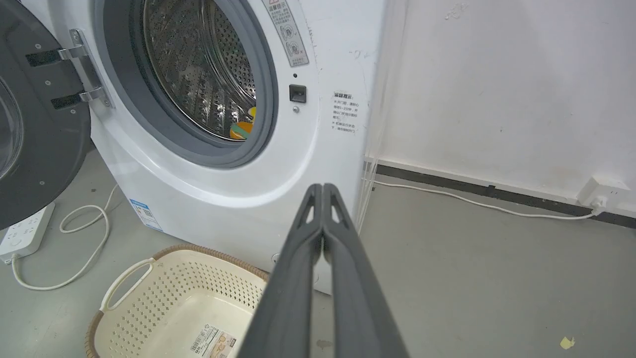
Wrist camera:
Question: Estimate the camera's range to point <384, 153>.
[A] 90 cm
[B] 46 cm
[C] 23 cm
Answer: A

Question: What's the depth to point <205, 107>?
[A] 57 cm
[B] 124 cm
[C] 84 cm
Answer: A

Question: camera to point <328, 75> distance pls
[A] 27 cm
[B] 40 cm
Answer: A

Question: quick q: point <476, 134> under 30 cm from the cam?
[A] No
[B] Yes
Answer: A

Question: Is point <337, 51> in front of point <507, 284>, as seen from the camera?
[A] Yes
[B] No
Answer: A

